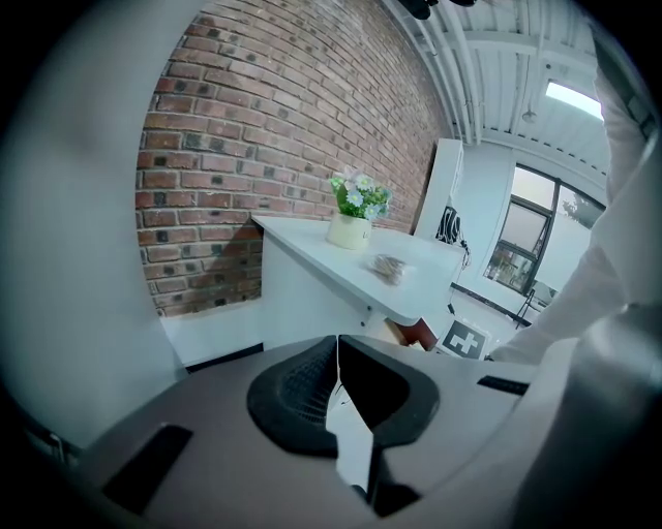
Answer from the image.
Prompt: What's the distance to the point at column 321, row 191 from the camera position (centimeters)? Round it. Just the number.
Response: 70

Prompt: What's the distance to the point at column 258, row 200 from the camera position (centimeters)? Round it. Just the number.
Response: 53

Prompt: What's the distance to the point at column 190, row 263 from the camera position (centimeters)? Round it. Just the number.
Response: 44

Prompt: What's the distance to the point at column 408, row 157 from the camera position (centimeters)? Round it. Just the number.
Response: 108

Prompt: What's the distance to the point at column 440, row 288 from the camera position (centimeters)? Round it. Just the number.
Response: 26

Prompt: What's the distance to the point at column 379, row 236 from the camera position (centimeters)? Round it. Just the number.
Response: 72

